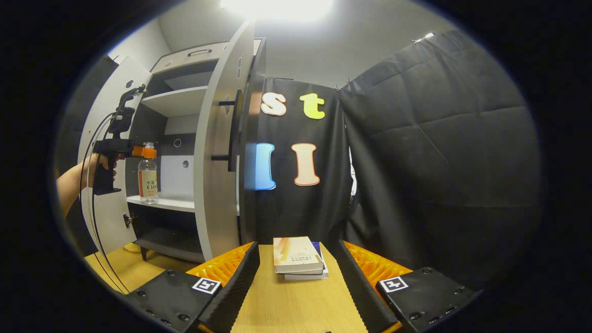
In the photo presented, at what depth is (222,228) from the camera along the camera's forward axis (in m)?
0.250

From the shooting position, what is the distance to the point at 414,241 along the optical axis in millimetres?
531

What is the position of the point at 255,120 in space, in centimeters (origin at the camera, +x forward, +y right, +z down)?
(59.2, -15.6, -20.6)

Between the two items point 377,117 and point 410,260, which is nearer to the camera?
point 410,260

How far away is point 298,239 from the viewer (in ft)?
2.231

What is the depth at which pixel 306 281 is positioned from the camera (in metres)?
0.459

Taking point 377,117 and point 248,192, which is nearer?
point 248,192

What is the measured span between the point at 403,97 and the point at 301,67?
100.9 centimetres

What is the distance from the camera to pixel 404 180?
63.7cm

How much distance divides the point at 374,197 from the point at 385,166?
0.683 ft

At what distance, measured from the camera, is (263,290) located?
39.4cm

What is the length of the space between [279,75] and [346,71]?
0.661m

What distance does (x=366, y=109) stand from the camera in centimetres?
88.6

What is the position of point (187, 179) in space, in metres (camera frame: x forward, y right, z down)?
(0.617, -0.496, 0.059)

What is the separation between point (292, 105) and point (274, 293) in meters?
1.177

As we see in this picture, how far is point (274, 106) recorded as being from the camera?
0.984m

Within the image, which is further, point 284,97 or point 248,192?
point 284,97

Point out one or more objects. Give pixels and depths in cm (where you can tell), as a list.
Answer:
- bottle (148, 174)
- cabinet (185, 140): 61.5 cm
